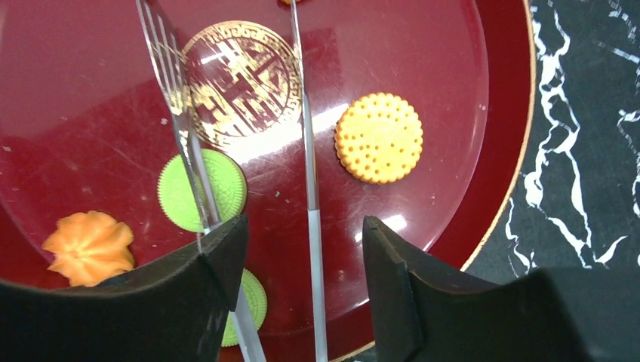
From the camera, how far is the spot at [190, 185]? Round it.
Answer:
16 centimeters
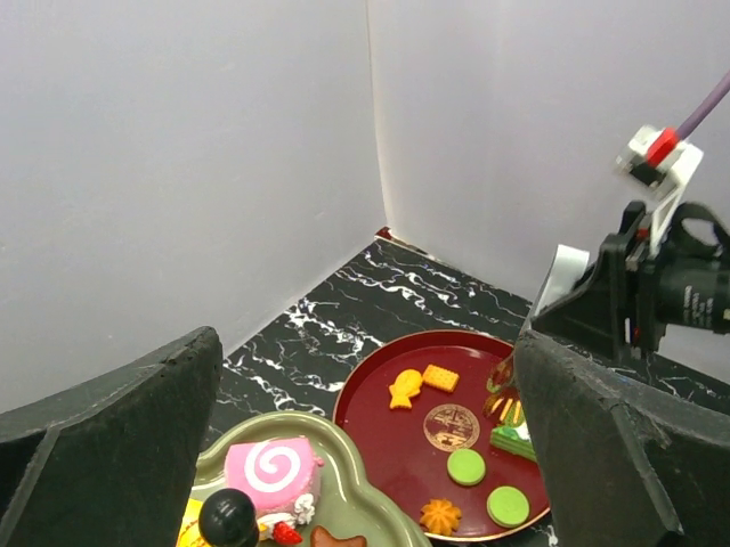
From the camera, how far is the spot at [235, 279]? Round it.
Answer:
75 centimeters
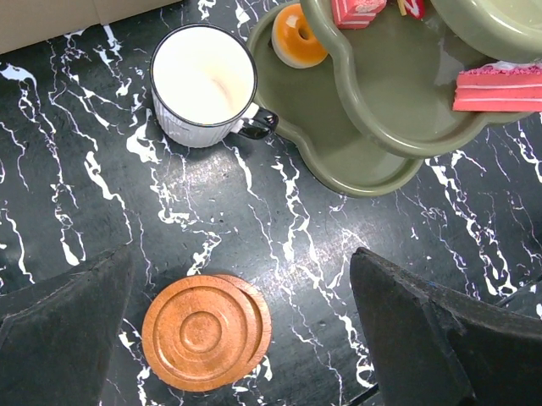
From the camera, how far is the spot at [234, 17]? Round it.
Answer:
41 centimeters
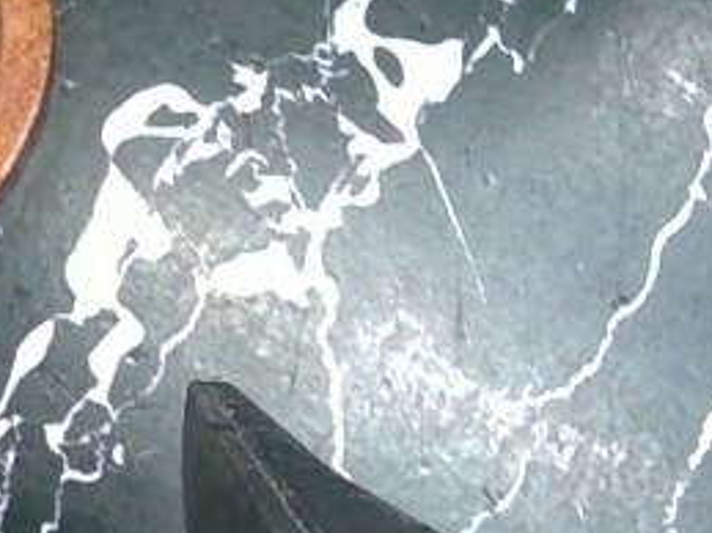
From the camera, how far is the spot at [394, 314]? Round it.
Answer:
25 centimeters
